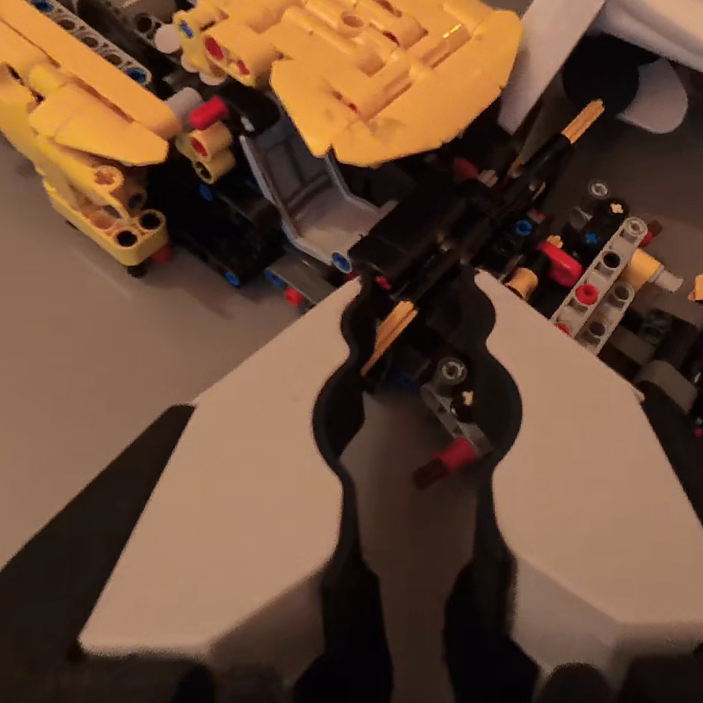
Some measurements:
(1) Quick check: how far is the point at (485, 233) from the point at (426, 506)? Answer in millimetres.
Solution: 71 mm
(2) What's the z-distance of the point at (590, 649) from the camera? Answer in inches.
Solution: 2.5 in
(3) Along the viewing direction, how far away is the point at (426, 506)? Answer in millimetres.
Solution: 164 mm
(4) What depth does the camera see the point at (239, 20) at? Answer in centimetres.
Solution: 13.9 cm
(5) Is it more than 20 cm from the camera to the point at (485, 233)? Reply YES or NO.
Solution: NO
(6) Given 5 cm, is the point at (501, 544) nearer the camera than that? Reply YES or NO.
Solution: NO
